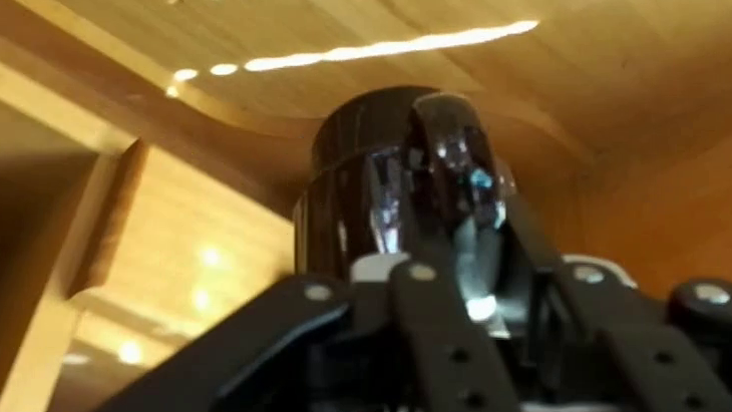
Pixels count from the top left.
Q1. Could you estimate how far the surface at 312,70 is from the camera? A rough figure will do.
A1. 0.52 m

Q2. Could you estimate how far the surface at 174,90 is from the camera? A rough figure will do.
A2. 0.53 m

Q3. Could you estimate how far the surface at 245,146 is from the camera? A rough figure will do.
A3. 0.57 m

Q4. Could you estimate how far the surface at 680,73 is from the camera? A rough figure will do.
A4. 0.50 m

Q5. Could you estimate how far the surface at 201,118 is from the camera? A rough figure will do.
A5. 0.55 m

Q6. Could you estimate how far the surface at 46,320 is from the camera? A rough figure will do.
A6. 0.30 m

